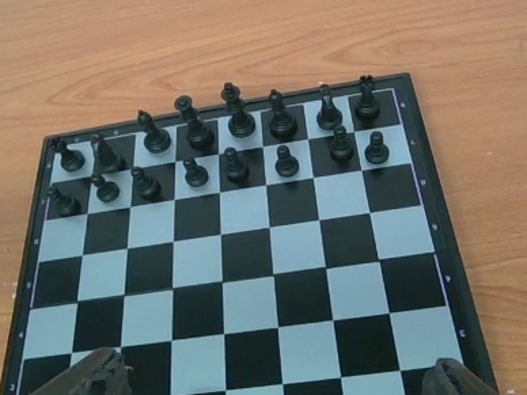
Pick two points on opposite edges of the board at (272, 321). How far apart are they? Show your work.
Real size ≈ 27.9 cm
Edge pixels: (5, 370), (467, 287)
Size in pixels = √((467 − 5)² + (370 − 287)²) = 469 px
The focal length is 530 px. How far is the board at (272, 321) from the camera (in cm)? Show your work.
Distance from the camera = focal length × real size / size in pixels = 530 × 27.9 / 469 = 31.5 cm
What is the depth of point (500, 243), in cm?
32.3
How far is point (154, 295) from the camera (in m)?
0.33
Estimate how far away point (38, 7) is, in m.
0.52
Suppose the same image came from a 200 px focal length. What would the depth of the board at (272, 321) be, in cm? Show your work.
Distance from the camera = focal length × real size / size in pixels = 200 × 27.9 / 469 = 11.9 cm
